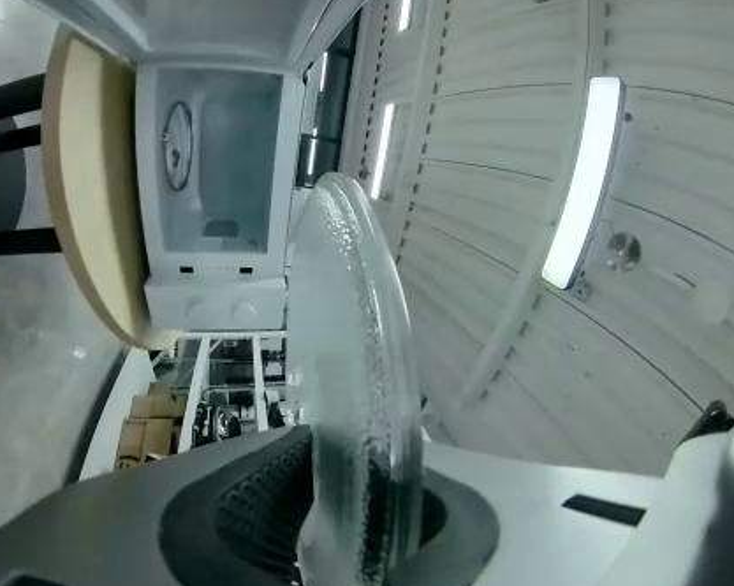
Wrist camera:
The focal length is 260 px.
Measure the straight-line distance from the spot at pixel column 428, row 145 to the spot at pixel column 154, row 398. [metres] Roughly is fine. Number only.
3.94
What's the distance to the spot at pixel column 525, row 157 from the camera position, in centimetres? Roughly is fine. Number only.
209
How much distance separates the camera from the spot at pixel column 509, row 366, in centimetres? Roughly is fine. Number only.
229
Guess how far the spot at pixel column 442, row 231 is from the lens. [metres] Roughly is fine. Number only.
3.13
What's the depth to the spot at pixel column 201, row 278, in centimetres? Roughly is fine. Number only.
42
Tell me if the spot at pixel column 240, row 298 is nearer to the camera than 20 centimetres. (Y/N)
N
